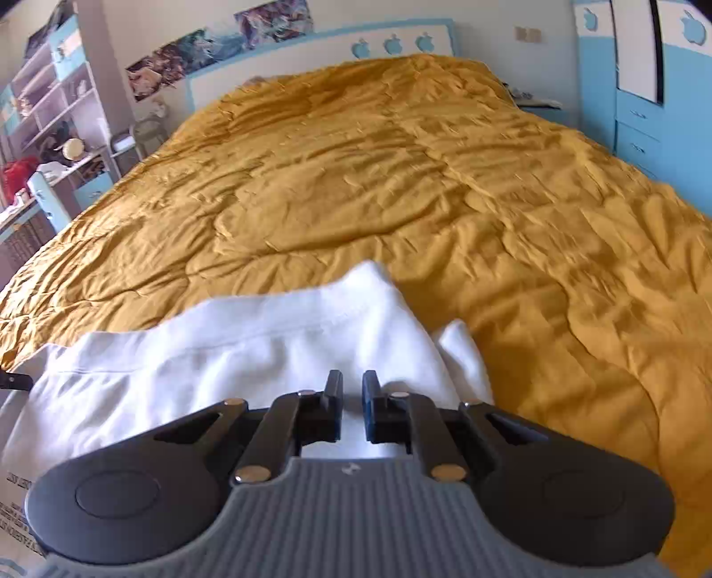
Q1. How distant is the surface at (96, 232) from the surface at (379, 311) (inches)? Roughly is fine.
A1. Somewhere around 33 in.

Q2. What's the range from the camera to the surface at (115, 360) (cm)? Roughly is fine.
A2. The camera is 25 cm from the surface at (115, 360).

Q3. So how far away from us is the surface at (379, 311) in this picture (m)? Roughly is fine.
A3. About 0.20 m.

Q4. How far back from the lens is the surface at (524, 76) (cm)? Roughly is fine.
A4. I'd say 141 cm.

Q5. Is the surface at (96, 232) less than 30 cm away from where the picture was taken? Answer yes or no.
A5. no

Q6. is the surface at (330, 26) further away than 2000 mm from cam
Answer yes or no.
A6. no

